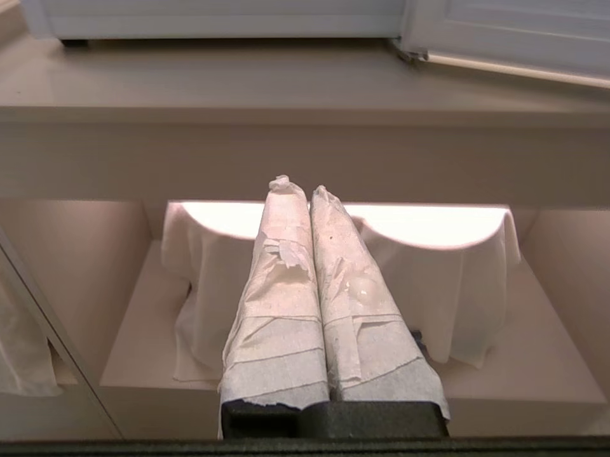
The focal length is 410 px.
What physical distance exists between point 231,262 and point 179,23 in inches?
12.93

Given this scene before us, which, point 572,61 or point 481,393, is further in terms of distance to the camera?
point 481,393

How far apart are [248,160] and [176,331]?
460 millimetres

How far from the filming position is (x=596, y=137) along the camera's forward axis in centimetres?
35.9

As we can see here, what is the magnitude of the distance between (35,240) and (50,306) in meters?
0.098

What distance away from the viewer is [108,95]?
0.334m

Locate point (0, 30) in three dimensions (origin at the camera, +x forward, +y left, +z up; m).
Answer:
(0.413, 0.323, 0.211)

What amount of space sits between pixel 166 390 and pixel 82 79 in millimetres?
517

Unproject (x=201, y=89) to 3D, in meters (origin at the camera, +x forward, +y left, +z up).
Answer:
(0.346, 0.088, 0.119)

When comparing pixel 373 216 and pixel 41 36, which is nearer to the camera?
pixel 41 36

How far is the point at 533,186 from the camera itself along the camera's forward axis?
39.4 cm

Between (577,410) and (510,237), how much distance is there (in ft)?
1.043

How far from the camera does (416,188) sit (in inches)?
15.31

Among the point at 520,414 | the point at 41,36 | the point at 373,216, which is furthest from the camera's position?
the point at 520,414

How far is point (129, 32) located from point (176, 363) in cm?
52.0

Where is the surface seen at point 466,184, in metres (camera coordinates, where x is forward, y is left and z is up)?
(0.389, -0.146, 0.040)

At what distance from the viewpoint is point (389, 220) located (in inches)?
23.74

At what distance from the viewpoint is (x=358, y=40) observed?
0.433 m

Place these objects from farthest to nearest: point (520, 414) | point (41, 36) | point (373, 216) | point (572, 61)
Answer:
point (520, 414) → point (373, 216) → point (41, 36) → point (572, 61)

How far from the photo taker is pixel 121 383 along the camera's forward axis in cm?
66.5

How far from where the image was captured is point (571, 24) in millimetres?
320

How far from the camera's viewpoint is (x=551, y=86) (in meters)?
0.366
